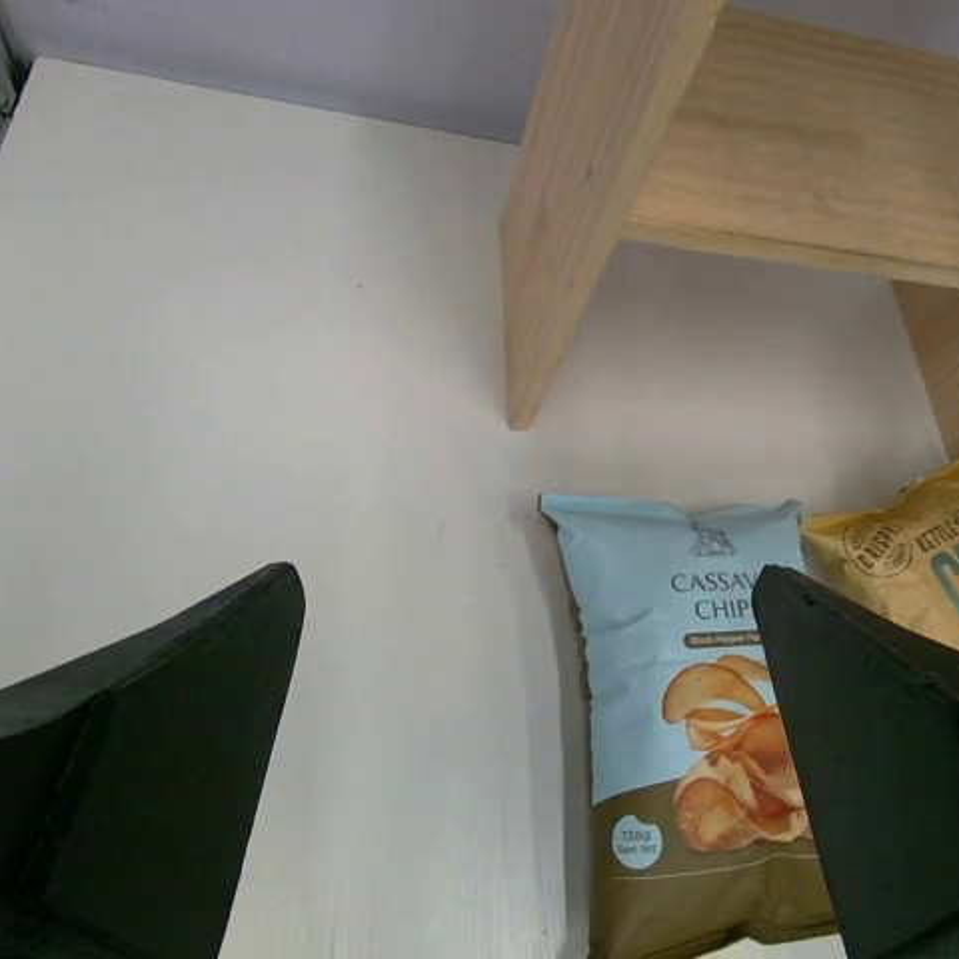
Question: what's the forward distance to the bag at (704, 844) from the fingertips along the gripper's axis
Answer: The bag at (704, 844) is 4 cm ahead.

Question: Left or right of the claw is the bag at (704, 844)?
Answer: Right, as far as I can tell.

